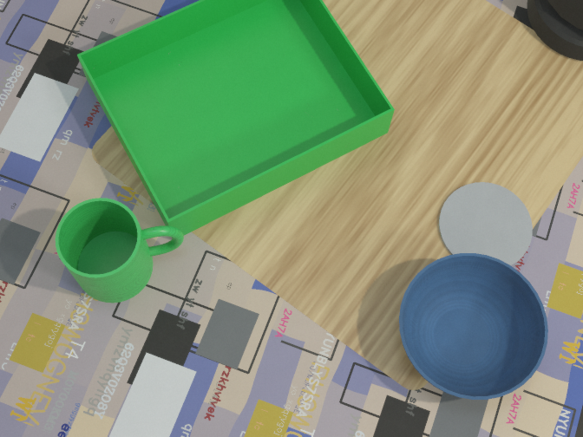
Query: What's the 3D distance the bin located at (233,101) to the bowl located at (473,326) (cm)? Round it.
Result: 35cm.
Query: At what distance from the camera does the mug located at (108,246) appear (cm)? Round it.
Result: 88cm.
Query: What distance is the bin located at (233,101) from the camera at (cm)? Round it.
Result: 94cm.
